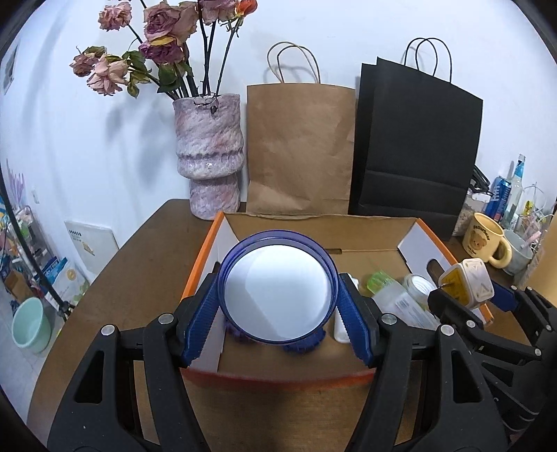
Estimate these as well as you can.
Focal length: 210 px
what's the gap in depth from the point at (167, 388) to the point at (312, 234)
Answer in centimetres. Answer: 28.9 cm
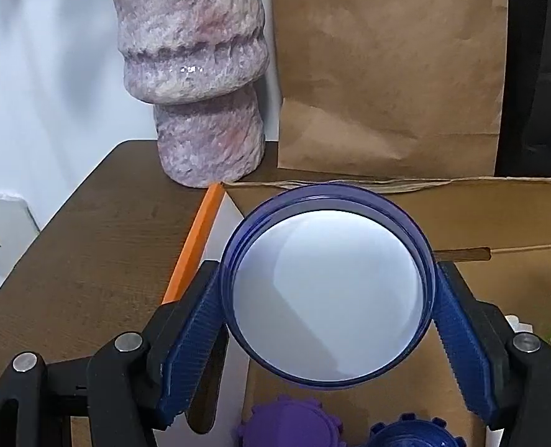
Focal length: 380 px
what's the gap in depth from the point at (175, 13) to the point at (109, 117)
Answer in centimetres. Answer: 22.7 cm
